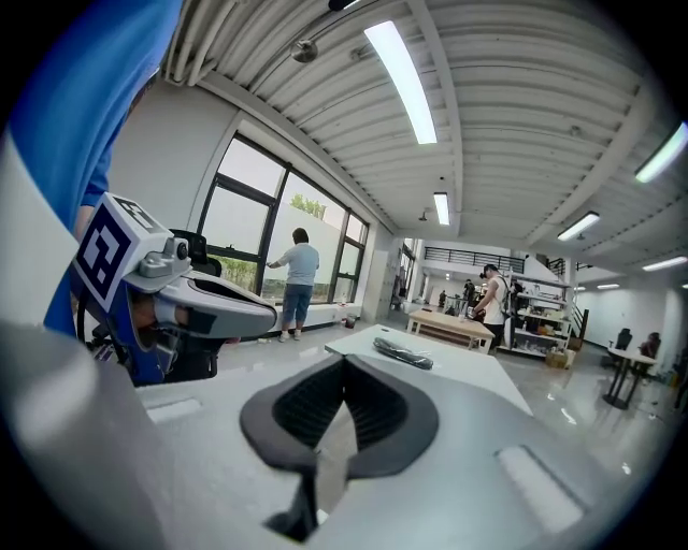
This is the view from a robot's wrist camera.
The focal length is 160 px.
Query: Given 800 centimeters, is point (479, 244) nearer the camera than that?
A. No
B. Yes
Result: B.
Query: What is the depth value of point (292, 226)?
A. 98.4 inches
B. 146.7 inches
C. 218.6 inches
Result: A.
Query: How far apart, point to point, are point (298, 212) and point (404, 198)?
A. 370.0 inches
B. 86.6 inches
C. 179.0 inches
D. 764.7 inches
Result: B.
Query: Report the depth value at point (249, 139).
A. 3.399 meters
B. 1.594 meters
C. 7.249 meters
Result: B.
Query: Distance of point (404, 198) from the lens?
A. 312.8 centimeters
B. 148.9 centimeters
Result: A.
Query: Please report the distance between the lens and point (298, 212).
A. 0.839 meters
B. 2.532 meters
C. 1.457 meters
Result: B.
